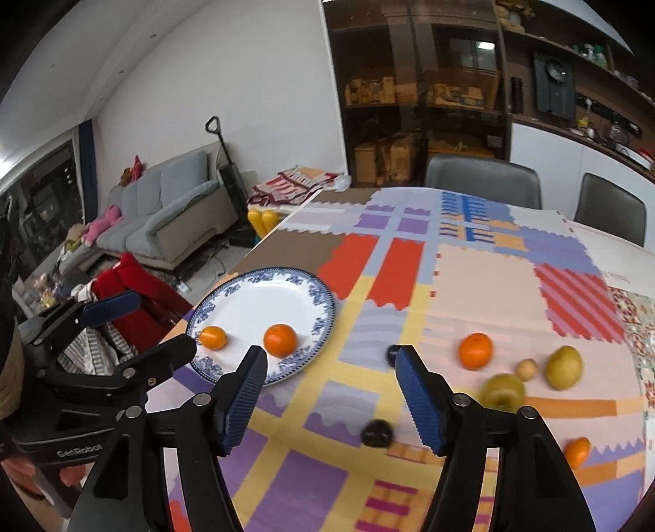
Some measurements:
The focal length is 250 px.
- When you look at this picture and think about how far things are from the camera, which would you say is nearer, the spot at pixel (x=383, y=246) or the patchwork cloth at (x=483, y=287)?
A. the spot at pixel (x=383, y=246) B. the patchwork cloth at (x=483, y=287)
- B.
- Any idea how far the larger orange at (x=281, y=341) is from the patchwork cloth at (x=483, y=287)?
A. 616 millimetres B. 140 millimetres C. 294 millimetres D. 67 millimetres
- C.
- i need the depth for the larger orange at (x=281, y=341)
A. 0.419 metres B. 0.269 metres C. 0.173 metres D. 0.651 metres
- B.
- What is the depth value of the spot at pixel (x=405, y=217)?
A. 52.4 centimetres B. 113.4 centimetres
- A.
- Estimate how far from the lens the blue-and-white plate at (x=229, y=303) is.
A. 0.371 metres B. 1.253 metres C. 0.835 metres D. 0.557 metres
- A.
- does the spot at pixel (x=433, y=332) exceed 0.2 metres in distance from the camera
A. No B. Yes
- B.
